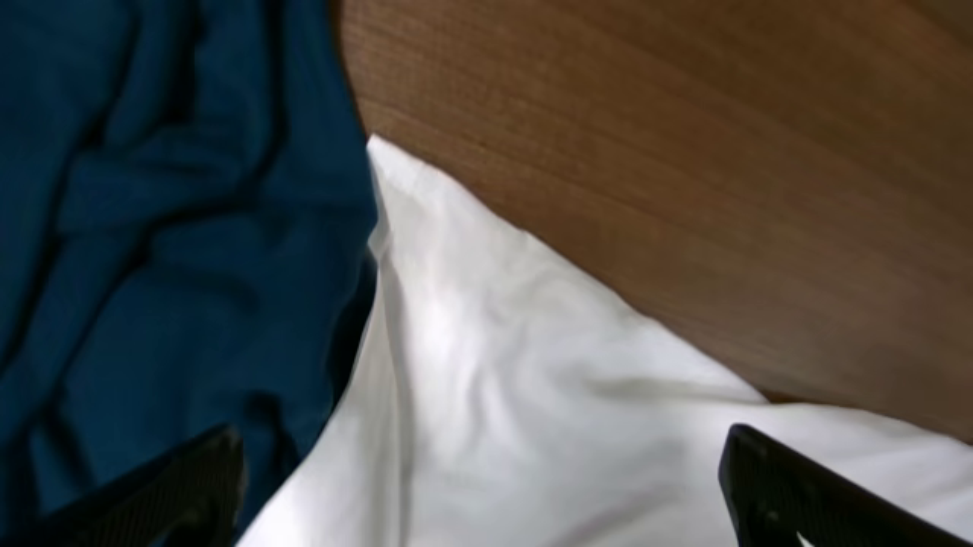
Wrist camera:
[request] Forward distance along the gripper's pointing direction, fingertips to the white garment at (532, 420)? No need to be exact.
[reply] 11 cm
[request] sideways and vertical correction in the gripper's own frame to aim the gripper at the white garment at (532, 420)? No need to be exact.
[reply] right 2 cm, then down 9 cm
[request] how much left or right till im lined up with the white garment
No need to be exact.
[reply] right 2 cm
